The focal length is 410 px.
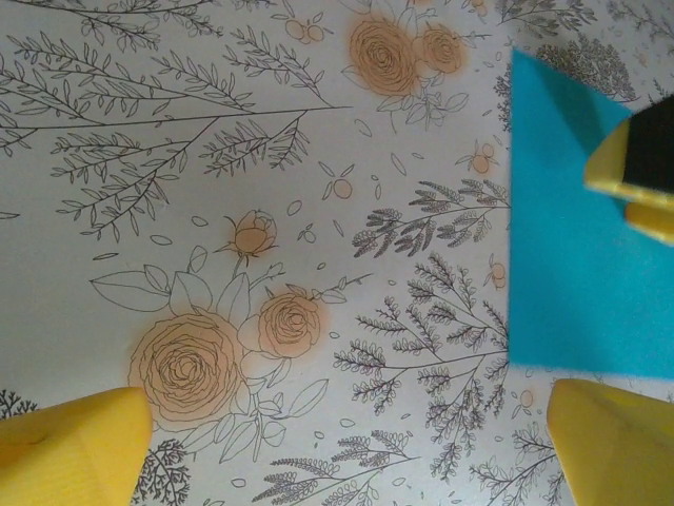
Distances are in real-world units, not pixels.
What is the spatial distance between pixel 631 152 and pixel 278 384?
0.199 meters

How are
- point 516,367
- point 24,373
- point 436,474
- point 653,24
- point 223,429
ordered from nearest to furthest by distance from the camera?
point 24,373
point 223,429
point 436,474
point 516,367
point 653,24

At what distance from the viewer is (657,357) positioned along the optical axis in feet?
0.900

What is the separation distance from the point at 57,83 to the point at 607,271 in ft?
1.009

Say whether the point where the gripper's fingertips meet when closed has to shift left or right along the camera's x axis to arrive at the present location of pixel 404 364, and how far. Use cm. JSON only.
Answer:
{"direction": "right", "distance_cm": 2.8}

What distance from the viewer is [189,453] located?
14.5 cm

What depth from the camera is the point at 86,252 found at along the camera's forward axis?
14.1cm

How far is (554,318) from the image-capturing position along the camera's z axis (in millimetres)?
237

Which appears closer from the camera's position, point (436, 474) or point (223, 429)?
point (223, 429)

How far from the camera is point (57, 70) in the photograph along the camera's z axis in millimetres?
145

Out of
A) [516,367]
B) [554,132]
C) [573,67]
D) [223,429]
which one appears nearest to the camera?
[223,429]

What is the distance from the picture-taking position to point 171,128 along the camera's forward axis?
159mm

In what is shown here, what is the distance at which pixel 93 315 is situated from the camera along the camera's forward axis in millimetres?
139

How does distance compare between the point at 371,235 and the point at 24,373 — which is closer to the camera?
the point at 24,373

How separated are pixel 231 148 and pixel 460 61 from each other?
5.83 inches

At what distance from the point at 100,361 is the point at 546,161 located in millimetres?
257

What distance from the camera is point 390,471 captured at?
7.00 inches

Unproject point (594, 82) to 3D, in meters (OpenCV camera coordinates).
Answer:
(0.182, -0.122, 0.291)

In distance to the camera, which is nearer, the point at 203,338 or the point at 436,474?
the point at 203,338

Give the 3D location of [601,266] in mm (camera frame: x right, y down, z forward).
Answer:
(169, 8, 263)

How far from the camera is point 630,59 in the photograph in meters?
0.317

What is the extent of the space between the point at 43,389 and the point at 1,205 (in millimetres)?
61

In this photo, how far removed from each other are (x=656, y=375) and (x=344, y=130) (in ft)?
0.864

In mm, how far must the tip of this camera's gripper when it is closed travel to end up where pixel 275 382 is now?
76

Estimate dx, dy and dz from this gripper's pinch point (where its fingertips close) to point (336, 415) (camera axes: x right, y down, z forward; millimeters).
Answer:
(-4, 33, 77)

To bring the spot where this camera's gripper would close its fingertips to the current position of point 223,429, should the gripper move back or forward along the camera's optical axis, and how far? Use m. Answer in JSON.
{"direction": "forward", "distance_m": 0.058}

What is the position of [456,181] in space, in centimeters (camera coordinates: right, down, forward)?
(6.2, -3.8, 21.9)
